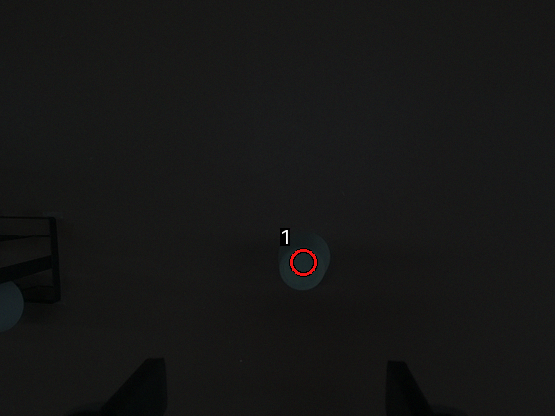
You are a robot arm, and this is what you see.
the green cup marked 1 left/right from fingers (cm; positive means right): +1.1
